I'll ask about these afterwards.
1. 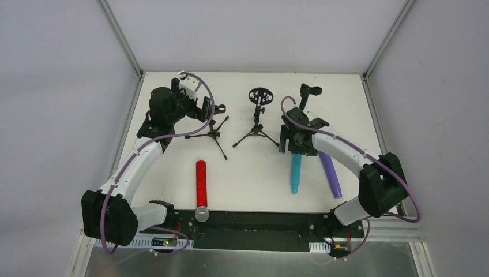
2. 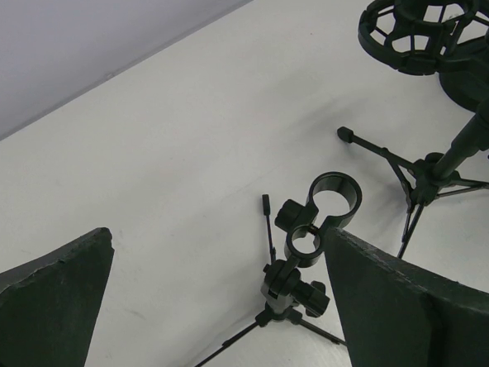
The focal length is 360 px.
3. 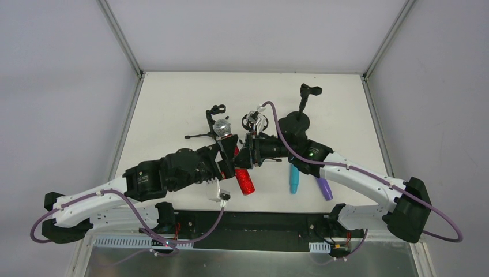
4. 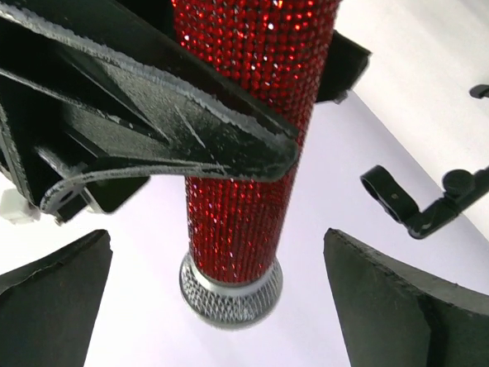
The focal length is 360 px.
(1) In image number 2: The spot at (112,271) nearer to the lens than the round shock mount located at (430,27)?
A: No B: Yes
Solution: A
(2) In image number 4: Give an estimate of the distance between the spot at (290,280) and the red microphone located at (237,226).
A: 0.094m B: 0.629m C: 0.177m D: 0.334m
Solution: B
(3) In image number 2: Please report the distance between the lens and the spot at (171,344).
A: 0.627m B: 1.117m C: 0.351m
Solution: C
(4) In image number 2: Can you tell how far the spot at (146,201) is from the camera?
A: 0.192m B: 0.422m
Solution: B
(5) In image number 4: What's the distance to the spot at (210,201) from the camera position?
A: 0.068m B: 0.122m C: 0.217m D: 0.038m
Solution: B
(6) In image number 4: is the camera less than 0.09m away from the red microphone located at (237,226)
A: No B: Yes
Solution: A
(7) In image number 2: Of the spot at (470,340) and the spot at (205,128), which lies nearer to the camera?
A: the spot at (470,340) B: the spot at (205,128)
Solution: A
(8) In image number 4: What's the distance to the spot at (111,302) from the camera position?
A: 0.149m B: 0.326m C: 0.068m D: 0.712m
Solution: D
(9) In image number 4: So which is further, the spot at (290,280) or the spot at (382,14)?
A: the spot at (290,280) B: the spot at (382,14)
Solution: A
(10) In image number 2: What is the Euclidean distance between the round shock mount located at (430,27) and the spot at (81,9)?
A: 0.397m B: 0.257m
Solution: A
